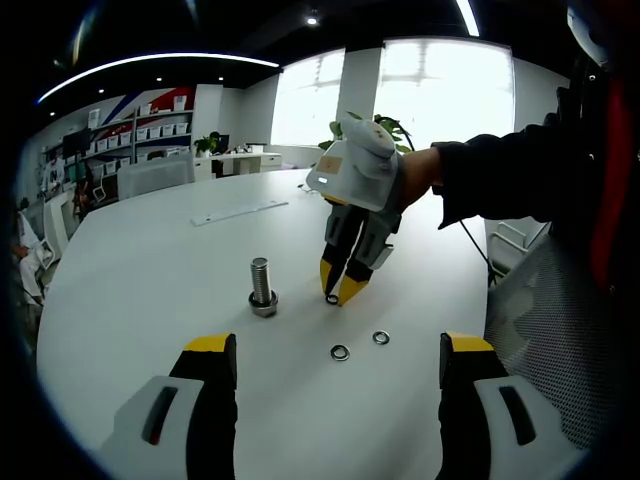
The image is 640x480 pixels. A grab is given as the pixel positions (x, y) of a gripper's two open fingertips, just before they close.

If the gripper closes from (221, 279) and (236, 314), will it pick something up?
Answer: No

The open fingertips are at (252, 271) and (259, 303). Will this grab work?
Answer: Yes

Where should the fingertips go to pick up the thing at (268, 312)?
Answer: [[246, 287], [276, 283]]

